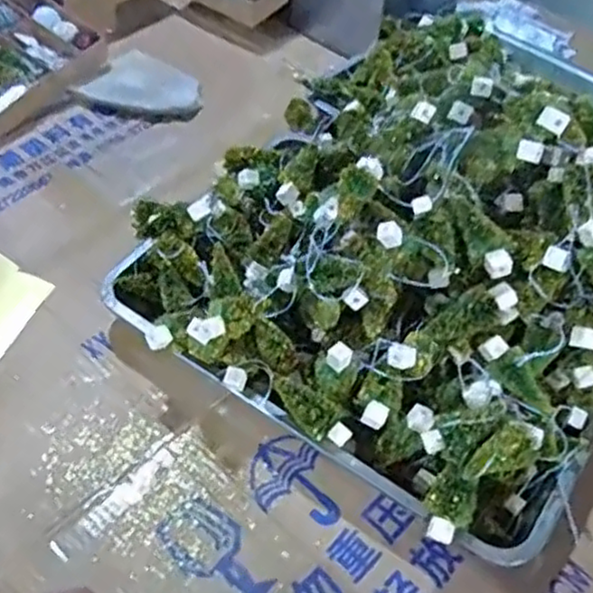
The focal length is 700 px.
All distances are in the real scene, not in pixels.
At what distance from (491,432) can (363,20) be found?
918 millimetres

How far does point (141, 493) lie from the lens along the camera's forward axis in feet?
1.917

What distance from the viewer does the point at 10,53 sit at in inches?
35.35

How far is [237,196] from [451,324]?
0.802ft

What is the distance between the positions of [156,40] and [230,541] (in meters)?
0.822

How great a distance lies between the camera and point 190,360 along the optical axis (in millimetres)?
596

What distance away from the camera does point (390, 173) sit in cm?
63.8

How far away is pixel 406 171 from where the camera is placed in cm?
63.7

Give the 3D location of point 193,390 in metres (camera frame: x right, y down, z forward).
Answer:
(-0.097, 0.089, 0.650)

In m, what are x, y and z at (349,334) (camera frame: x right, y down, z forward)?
(0.044, 0.033, 0.604)

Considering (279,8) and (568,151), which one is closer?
(568,151)

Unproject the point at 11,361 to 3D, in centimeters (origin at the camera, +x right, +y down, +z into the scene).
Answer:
(-27.1, 6.1, 64.0)

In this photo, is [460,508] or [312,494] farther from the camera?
[312,494]

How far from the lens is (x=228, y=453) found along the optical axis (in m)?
0.614

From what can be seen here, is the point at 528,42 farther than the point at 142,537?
Yes

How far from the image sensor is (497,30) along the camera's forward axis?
1042 millimetres

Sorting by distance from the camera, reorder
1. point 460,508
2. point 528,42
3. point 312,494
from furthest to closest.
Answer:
point 528,42 → point 312,494 → point 460,508

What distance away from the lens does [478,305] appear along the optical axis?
566 millimetres

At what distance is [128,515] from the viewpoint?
1.869 ft

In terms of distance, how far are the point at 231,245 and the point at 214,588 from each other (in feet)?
0.999

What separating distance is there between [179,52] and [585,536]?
90.4 cm

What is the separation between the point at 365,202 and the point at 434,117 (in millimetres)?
102

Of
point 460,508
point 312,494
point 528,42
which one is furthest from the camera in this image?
point 528,42
